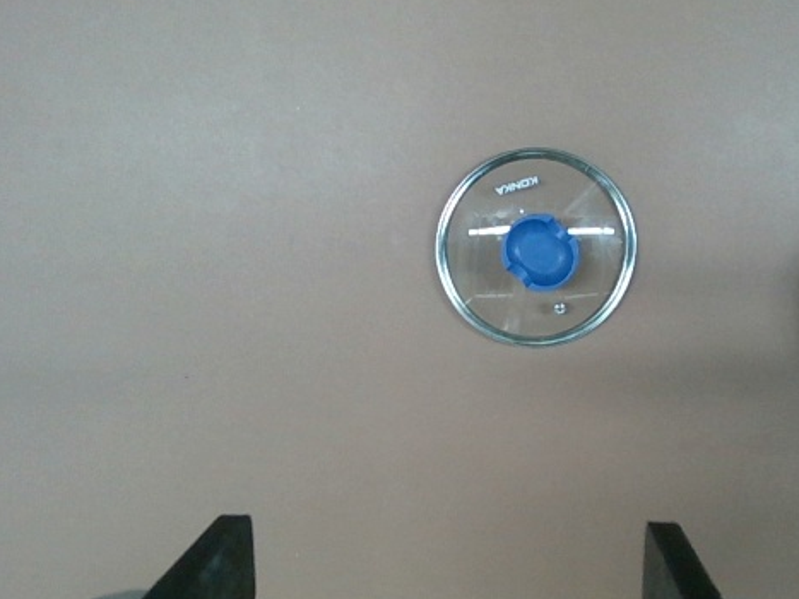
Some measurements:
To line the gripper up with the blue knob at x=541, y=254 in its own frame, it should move 5 centimetres to the right and 7 centimetres up.
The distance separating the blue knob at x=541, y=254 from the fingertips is 37 centimetres.
